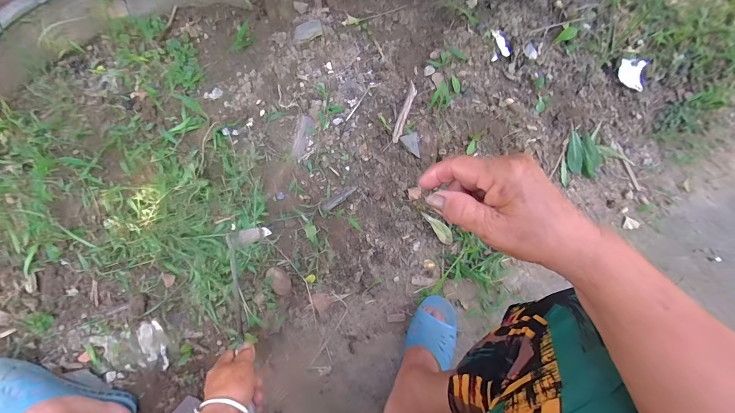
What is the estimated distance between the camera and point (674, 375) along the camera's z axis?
0.233 meters

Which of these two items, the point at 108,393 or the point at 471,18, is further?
the point at 471,18

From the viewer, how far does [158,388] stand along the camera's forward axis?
22.70 inches

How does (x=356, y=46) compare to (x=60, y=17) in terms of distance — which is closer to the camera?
(x=356, y=46)

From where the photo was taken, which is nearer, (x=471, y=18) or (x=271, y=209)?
(x=271, y=209)

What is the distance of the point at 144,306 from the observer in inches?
22.62

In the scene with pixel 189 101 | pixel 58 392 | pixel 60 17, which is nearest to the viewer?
pixel 58 392

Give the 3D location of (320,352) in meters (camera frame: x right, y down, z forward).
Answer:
(-0.091, 0.281, 0.628)

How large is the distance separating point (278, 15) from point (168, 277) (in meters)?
0.582

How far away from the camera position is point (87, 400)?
51.2 centimetres

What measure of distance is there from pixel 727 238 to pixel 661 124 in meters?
0.321

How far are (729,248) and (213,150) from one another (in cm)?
116.7

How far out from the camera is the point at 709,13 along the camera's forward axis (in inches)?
34.52

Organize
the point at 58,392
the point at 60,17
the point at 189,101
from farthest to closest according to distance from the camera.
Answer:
the point at 60,17
the point at 189,101
the point at 58,392

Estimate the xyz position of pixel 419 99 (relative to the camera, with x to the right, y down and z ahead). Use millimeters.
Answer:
(110, -225, 689)

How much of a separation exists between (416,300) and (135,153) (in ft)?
2.136

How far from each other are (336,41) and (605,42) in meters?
0.659

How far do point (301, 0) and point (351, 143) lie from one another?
33.9 centimetres

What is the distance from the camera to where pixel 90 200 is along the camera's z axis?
63.9cm

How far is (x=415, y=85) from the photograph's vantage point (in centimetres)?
67.0

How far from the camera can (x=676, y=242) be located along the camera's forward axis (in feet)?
2.485

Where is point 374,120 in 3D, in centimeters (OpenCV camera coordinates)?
(1.5, -17.6, 67.0)

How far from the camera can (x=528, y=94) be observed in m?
0.761
